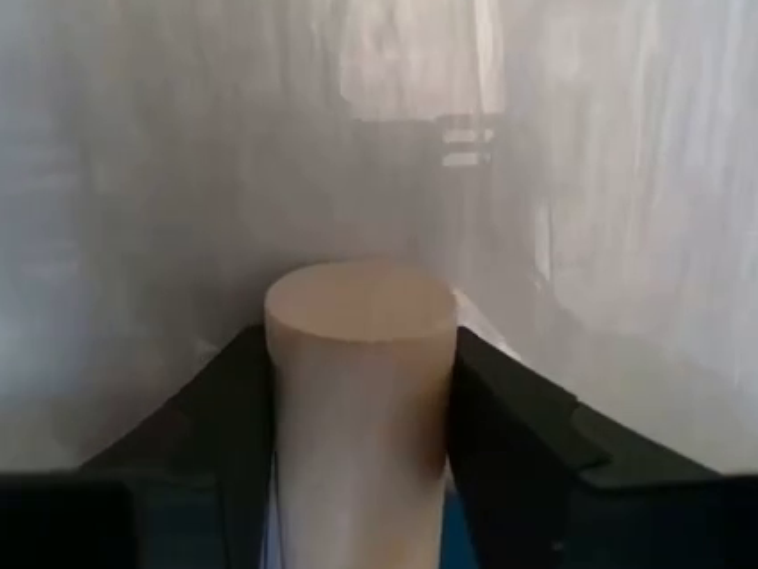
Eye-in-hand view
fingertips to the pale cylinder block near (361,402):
2.8 cm
